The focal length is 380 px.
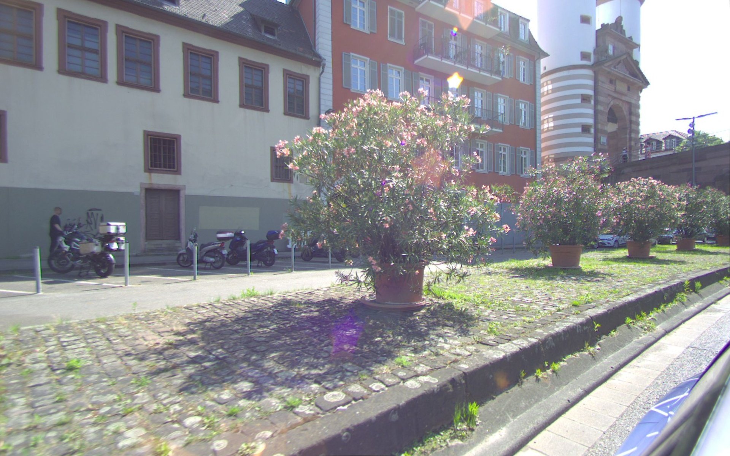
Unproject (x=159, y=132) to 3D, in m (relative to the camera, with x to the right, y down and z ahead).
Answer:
(-8.48, -3.70, 15.96)

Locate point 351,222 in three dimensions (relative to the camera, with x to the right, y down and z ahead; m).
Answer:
(-0.09, -0.01, 4.03)

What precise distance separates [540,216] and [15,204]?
55.3 ft

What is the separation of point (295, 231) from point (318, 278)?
678cm

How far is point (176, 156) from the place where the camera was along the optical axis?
16.4 metres

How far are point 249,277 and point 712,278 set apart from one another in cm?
1180

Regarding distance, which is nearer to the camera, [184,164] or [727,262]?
[727,262]

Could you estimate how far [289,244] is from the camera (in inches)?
181

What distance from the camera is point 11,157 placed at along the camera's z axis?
13.1 m

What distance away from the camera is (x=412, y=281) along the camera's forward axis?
24.6ft

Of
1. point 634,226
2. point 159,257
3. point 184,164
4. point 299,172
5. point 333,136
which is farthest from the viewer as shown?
point 184,164

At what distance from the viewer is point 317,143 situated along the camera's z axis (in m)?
4.15

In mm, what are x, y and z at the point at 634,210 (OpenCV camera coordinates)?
(9406, -431, 12934)

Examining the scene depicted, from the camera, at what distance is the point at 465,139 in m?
4.68

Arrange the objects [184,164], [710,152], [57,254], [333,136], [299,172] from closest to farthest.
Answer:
[299,172] → [333,136] → [57,254] → [184,164] → [710,152]

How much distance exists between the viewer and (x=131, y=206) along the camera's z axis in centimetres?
1529

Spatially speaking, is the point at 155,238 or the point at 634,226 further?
the point at 155,238

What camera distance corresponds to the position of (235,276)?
1169 cm

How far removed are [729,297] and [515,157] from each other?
23.2m

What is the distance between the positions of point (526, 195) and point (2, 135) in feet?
56.2

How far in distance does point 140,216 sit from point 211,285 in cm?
790

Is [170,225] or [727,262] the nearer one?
[727,262]

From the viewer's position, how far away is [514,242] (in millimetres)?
29466
